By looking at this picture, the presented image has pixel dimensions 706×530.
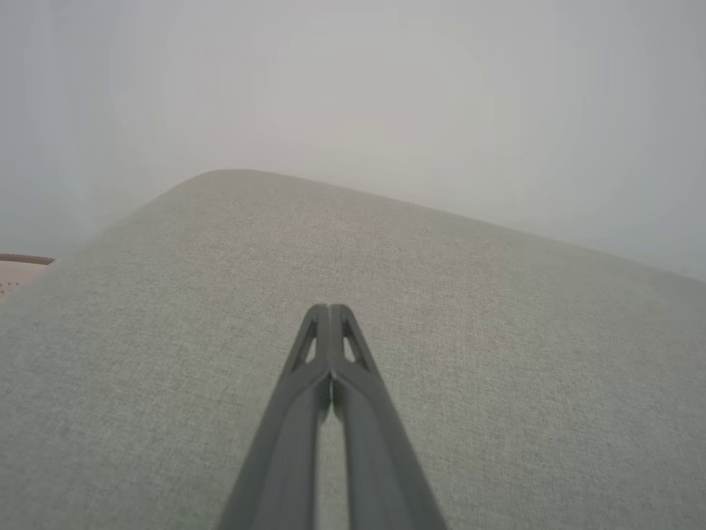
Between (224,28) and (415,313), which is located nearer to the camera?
(415,313)

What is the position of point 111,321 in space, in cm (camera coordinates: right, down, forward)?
(-16.8, 3.9, 24.0)

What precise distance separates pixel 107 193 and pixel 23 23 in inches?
13.46

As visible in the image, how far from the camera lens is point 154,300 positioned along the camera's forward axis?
0.26 metres

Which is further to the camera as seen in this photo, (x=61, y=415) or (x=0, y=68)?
(x=0, y=68)

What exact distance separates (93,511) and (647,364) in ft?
1.24

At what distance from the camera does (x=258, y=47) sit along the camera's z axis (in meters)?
0.58

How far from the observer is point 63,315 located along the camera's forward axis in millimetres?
237

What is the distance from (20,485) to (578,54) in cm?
75.5

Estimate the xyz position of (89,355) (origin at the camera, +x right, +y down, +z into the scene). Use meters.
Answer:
(-0.166, 0.057, 0.217)

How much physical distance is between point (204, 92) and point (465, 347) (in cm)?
62.0

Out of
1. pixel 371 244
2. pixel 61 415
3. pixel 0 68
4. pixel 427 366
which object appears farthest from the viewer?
pixel 0 68

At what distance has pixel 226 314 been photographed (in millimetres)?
263

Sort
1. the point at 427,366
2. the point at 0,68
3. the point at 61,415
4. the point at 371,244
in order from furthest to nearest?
the point at 0,68 > the point at 371,244 > the point at 427,366 > the point at 61,415

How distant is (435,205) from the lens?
0.69m

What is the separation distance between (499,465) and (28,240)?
88.8 cm

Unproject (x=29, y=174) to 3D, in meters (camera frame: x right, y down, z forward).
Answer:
(-0.622, -0.174, 0.637)

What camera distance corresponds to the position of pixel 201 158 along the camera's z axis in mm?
694

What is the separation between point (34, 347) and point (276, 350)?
15.3 centimetres

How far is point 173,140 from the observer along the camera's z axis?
68.2cm

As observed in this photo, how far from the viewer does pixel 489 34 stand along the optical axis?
1.756 feet

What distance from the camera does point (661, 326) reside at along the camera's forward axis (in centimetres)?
33.5

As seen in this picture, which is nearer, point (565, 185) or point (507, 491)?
point (507, 491)
